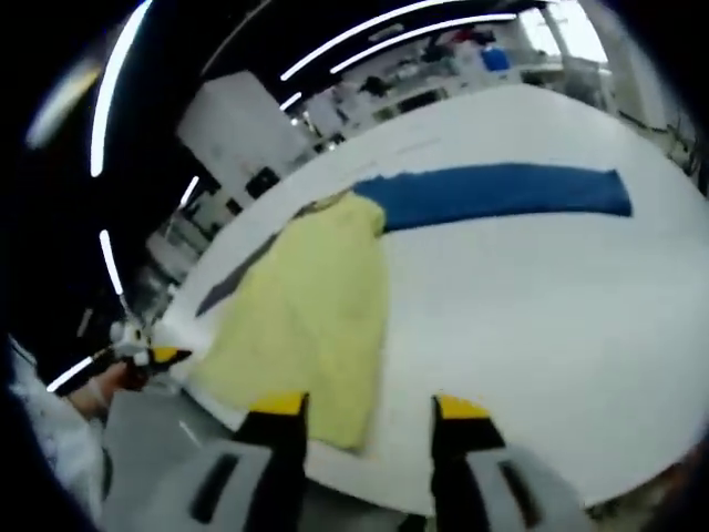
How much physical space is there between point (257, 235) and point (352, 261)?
521 mm

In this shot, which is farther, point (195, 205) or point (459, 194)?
point (195, 205)

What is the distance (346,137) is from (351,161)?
1.958m

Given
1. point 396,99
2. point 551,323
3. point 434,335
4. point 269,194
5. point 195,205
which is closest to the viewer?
point 551,323

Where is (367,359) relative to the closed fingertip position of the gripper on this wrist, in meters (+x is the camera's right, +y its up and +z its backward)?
(-0.010, -0.003, -0.049)

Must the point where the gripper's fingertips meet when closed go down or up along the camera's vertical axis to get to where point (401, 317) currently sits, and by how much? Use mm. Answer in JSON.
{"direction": "up", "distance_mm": 29}

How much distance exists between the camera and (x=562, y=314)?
0.113 m

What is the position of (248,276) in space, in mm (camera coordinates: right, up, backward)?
(-237, 19, -429)

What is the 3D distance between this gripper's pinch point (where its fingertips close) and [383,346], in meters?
0.052

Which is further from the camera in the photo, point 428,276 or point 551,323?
point 428,276

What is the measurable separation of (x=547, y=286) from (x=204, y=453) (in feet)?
0.690

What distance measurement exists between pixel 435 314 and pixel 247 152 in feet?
10.564

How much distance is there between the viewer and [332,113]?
1988 millimetres

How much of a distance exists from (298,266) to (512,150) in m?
0.376

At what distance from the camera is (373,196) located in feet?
1.178

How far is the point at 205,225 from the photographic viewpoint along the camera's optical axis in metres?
4.572

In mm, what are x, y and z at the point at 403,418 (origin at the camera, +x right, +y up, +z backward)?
(25, -87, -133)

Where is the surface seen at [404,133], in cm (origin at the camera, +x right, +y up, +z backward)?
(11.6, 45.1, -57.4)

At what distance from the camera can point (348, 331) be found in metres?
0.206

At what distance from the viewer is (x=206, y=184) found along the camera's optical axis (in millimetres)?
2752

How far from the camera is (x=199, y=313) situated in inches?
21.50

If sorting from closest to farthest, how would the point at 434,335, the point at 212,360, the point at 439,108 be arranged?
the point at 434,335 → the point at 212,360 → the point at 439,108

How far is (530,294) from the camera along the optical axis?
0.137m

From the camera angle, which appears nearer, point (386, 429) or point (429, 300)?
point (386, 429)

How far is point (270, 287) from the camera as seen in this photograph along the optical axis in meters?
0.346

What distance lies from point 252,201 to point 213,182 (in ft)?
2.591

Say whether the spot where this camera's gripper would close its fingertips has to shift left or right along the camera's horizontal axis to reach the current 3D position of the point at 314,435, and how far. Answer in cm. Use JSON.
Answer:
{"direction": "left", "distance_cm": 5.2}
